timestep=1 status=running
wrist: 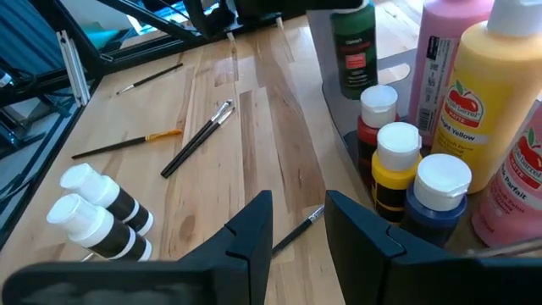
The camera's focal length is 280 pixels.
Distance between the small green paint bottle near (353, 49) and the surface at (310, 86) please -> about 19.5 cm
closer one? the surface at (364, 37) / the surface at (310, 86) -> the surface at (364, 37)
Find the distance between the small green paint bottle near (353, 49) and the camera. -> about 21.2 cm
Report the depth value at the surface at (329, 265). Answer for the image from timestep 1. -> about 23.4 cm
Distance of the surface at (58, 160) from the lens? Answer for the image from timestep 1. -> about 43.4 cm
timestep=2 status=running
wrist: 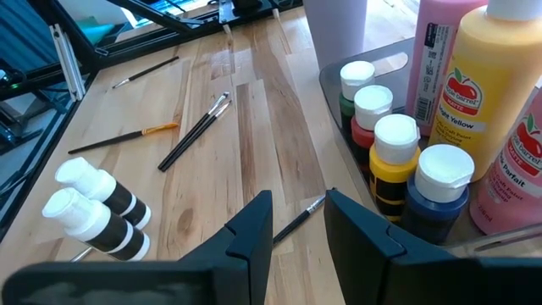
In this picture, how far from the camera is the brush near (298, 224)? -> about 25.6 cm
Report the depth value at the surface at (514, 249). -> about 20.5 cm
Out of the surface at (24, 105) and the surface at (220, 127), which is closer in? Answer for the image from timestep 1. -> the surface at (220, 127)
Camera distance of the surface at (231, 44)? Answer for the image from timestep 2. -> about 53.0 cm
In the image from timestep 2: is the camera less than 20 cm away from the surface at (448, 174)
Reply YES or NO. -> YES
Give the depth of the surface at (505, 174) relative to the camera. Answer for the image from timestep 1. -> about 16.9 cm
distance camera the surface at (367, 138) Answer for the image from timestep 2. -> about 20.8 cm
